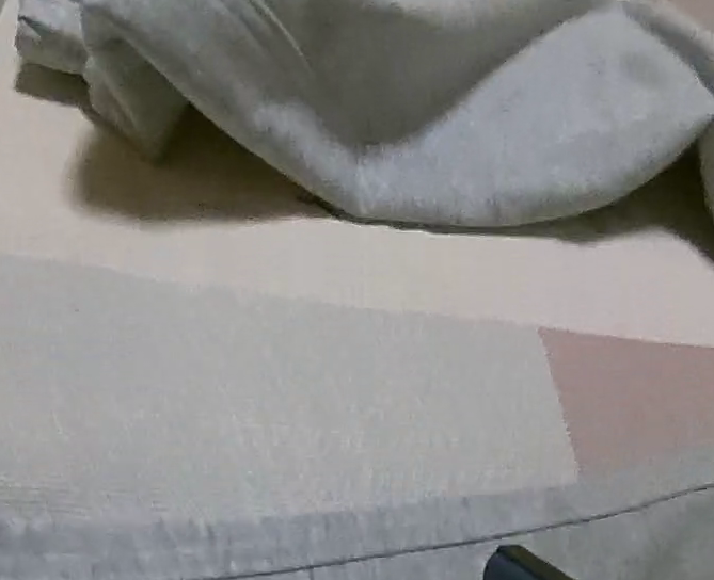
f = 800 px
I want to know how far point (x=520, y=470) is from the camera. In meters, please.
Approximately 0.197 meters
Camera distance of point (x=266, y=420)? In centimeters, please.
Approximately 17.9 centimeters
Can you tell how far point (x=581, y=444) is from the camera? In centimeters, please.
Approximately 21.1 centimeters
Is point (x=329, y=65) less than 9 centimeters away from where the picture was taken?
No
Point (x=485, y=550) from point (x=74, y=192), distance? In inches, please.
Approximately 5.4 inches
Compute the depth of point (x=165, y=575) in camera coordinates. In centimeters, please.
Approximately 14.7 centimeters
